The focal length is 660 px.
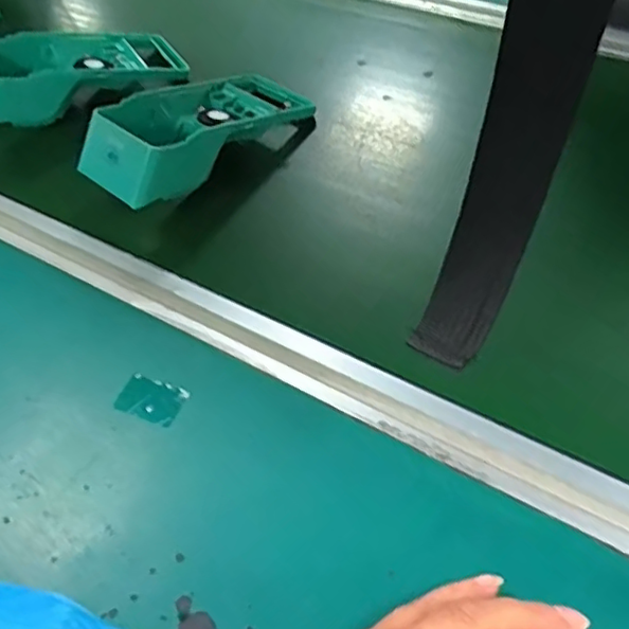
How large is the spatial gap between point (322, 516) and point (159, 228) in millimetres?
263

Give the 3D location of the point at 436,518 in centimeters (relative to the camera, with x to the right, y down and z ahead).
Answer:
(6.1, 10.1, 32.6)

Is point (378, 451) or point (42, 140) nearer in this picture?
point (378, 451)

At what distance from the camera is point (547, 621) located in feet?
0.854

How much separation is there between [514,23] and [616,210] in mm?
540

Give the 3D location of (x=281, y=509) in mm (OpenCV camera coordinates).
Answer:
(-17, 99, 333)

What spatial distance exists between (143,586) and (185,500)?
4.5cm

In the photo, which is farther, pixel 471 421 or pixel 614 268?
pixel 614 268

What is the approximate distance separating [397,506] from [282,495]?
59 millimetres

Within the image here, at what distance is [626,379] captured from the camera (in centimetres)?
73.8

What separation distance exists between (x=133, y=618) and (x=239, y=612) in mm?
50

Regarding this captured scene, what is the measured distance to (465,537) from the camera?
0.320m

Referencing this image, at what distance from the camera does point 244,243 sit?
522 mm

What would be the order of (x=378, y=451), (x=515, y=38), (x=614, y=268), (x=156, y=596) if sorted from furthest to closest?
(x=614, y=268), (x=378, y=451), (x=156, y=596), (x=515, y=38)

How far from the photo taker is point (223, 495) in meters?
0.342

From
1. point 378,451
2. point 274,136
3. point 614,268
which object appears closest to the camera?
point 378,451

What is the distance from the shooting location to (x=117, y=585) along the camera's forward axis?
12.43 inches

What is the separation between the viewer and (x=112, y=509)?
1.120 feet

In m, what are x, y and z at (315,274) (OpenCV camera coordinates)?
(0.000, -0.037, 0.613)

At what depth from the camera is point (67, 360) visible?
431 mm

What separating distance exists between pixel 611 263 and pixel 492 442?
16.33 inches

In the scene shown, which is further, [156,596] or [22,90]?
[22,90]

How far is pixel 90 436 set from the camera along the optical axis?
37.1 centimetres
